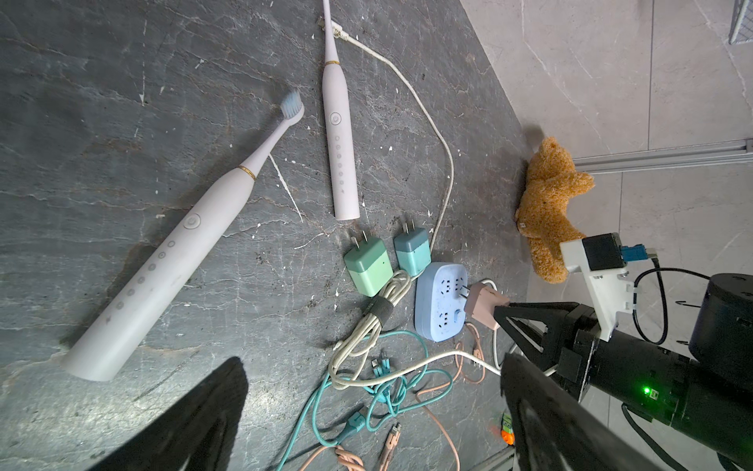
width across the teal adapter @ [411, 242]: 43 mm
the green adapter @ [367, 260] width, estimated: 45 mm
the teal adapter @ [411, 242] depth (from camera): 313 mm
